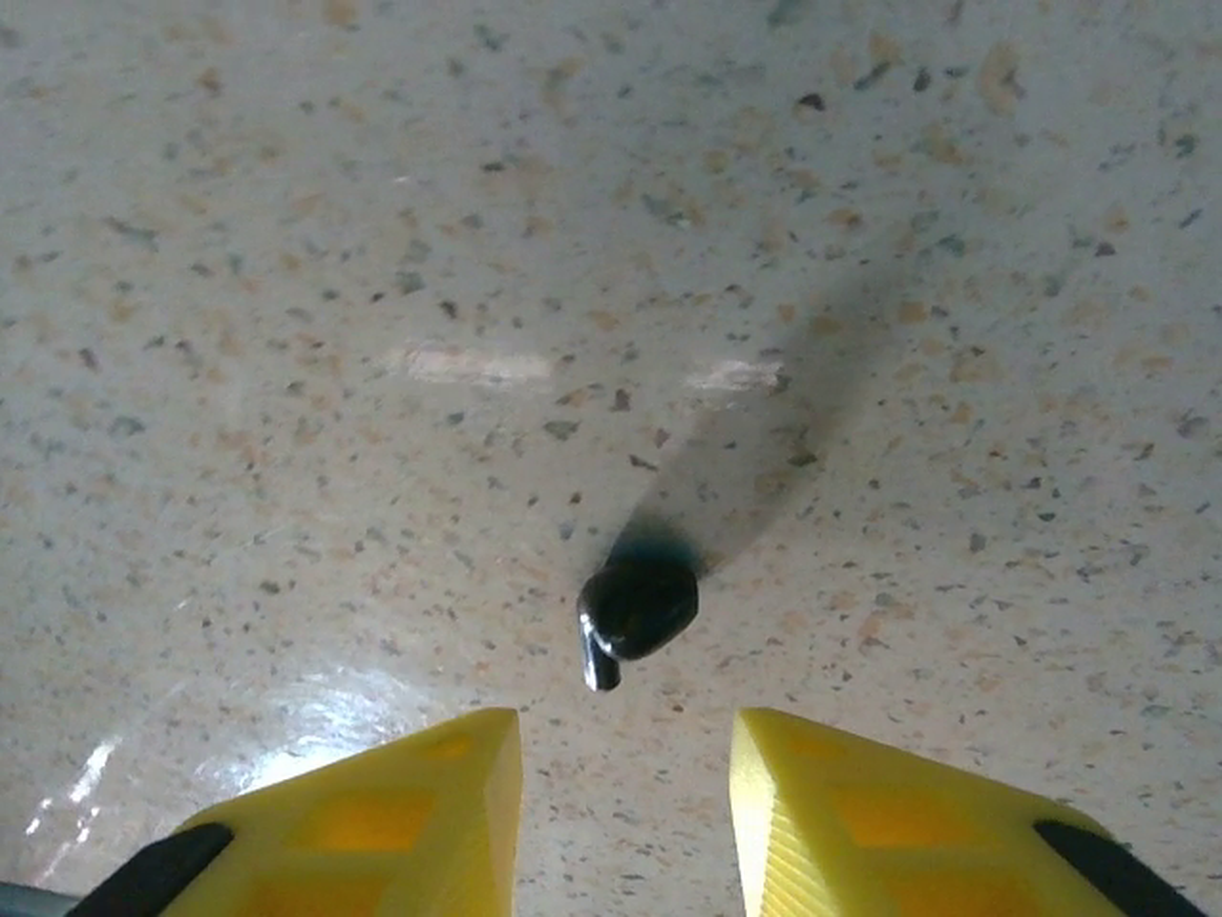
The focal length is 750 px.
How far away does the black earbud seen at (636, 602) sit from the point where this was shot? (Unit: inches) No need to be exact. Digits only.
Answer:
4
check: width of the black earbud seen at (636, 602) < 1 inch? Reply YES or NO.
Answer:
YES
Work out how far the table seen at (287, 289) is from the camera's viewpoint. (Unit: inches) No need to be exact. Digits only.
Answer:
4
